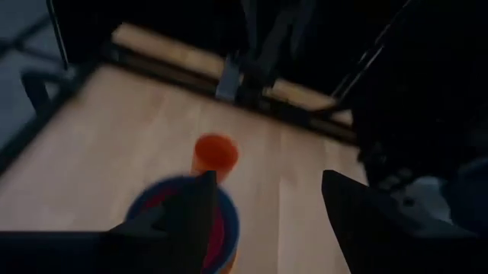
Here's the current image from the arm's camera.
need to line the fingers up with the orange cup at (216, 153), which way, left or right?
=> left
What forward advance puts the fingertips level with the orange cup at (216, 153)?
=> 27.1 centimetres
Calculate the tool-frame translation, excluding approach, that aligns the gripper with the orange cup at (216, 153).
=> 5.9 centimetres to the left, 10.2 centimetres down
